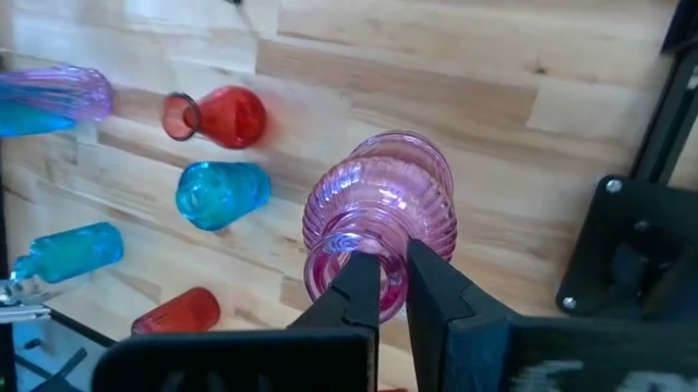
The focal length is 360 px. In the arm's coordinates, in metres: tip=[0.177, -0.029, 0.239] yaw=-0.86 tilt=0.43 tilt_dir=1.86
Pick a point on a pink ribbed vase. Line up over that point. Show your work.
Pink ribbed vase: at (382, 212)
Going straight down, the gripper lands at: (471, 170)
Gap right in the image ≈ -0.005 m
Gap up in the image ≈ 0.012 m (as if seen from straight overhead; perspective puts the point's pixel below the landing spot)
Image right, in the arm's axes = (cos(yaw), sin(yaw)) = (cos(-0.86), sin(-0.86)) = (0.652, -0.758)
Image up, in the arm's axes = (-sin(yaw), cos(yaw)) = (0.758, 0.652)
Move = gap right · image right + gap up · image up = -0.005 · (0.652, -0.758) + 0.012 · (0.758, 0.652) = (0.006, 0.012) m
New position = tip + move = (0.177, -0.029) + (0.006, 0.012) = (0.183, -0.017) m
Distance to move = √(0.006² + 0.012²) = 0.013 m
Lined up already (within 0.02 m)? 0.013 < 0.02, so yes
